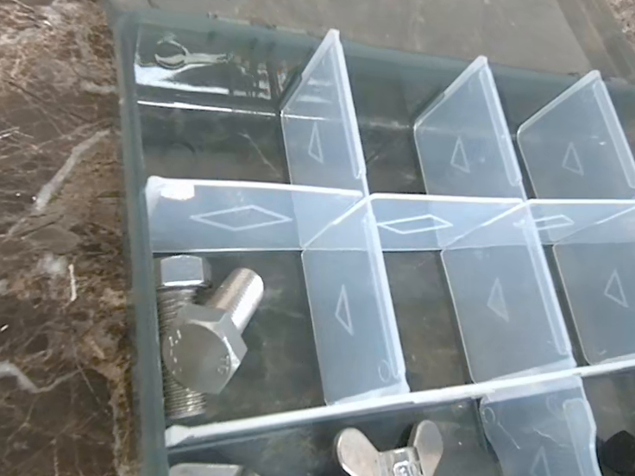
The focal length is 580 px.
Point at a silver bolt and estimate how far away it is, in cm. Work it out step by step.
Position in the image: (205, 348)
Endpoints: (180, 307), (245, 343)
Span in the image = sqrt((245 - 180)**2 + (343 - 307)**2) = 74 px
Actual span ~ 2.2 cm
Depth = focal length * actual span / span in the image = 580 * 2.2 / 74 = 17.2 cm
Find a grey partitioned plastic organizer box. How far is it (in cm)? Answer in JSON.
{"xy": [401, 133], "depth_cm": 29.1}
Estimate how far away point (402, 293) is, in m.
0.26
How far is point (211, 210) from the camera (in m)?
0.19
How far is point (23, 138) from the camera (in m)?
0.21
